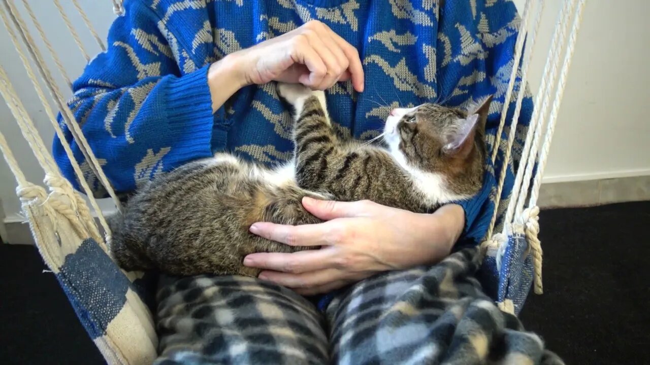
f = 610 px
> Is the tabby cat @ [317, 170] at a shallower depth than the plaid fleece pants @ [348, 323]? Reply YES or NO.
NO
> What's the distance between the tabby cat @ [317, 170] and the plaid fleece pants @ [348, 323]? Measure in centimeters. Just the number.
15.8
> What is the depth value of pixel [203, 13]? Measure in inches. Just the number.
21.4
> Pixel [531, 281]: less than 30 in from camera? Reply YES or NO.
YES
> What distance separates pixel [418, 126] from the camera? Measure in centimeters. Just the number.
58.4
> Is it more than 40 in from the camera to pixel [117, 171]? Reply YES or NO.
NO
